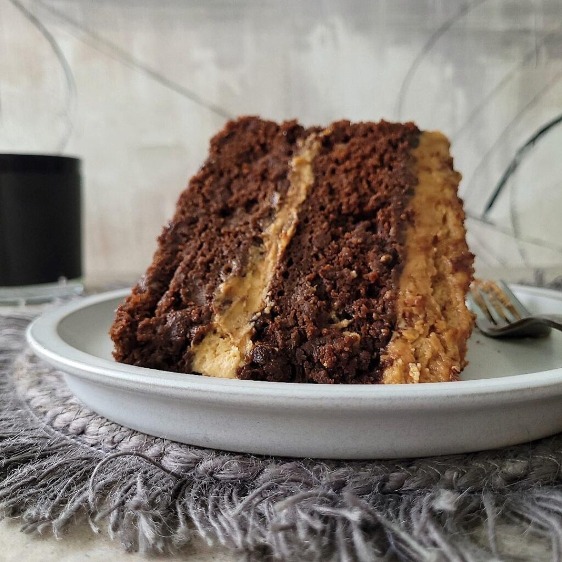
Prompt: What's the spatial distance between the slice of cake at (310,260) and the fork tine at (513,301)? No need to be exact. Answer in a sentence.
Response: The actual distance between the slice of cake at (310,260) and the fork tine at (513,301) is close to 89 mm.

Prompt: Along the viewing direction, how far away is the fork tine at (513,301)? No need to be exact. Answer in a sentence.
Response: Measured from the camera, the fork tine at (513,301) is 322 mm away.

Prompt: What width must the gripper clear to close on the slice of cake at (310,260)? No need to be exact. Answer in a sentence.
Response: The span of the slice of cake at (310,260) from edge to edge is 81 mm.

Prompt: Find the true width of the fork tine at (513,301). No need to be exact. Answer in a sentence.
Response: In reality, the fork tine at (513,301) is 3 mm wide.

